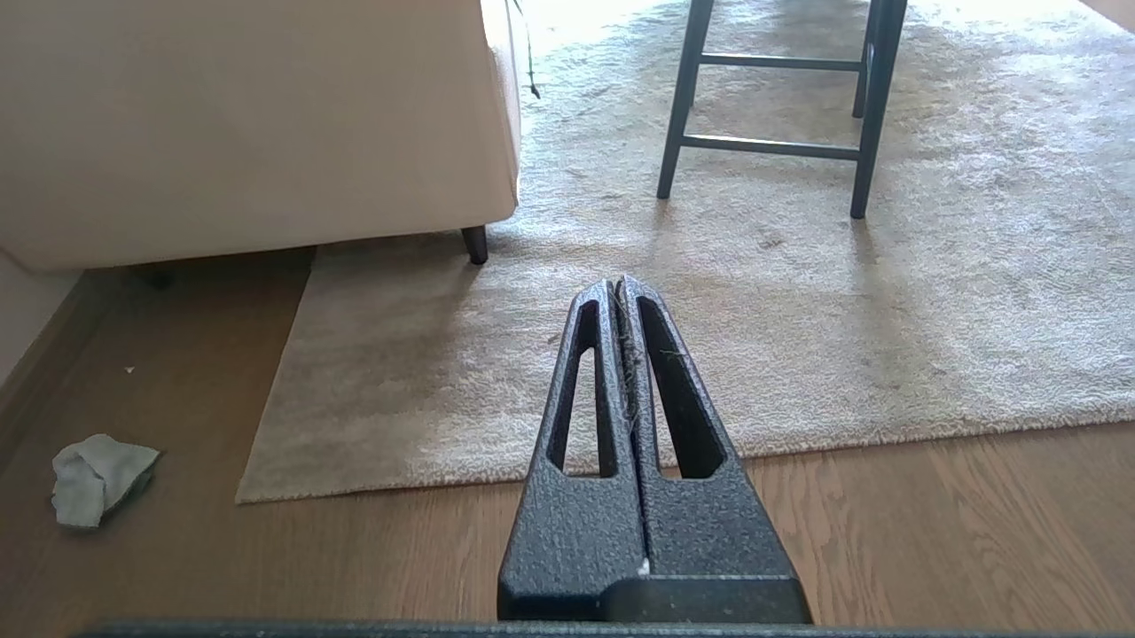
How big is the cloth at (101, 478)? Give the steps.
Actual size ~ 11.3 cm
Endpoints: (70, 444), (121, 501)
Size in pixels = sqrt((121 - 70)**2 + (501 - 444)**2) = 76 px
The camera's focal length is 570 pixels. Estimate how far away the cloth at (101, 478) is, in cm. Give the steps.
Depth = focal length * actual size / size in pixels = 570 * 11.3 / 76 = 84.8 cm
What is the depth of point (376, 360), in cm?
94.6
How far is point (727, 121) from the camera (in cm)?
130.3
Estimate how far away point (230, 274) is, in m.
1.12
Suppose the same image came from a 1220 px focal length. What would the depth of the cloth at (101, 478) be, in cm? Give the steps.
Depth = focal length * actual size / size in pixels = 1220 * 11.3 / 76 = 181.4 cm
